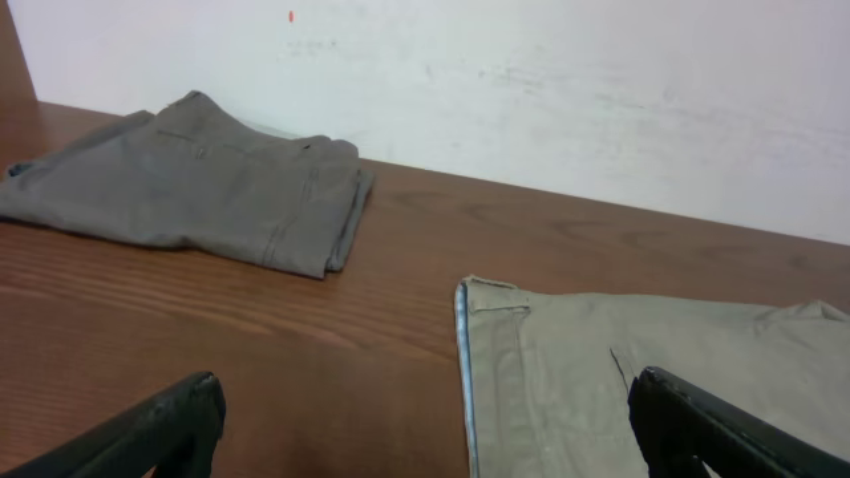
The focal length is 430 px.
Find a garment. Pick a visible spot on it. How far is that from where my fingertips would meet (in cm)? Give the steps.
Where the fingertips would meet: pixel (424, 392), depth ~ 9.5 cm
Garment: pixel (175, 179), depth ~ 42.3 cm
Ahead = object depth - fingertip depth = 42.3 - 9.5 = 32.8 cm
Right of the fingertips ~ -24.8 cm
Down from the fingertips ~ -9.3 cm
Distance = sqrt(ahead**2 + right**2 + down**2) = sqrt(32.8**2 + (-24.8)**2 + (-9.3)**2) = 42.2 cm
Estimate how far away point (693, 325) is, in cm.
40.9
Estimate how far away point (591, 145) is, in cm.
57.9
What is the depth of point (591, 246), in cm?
50.7
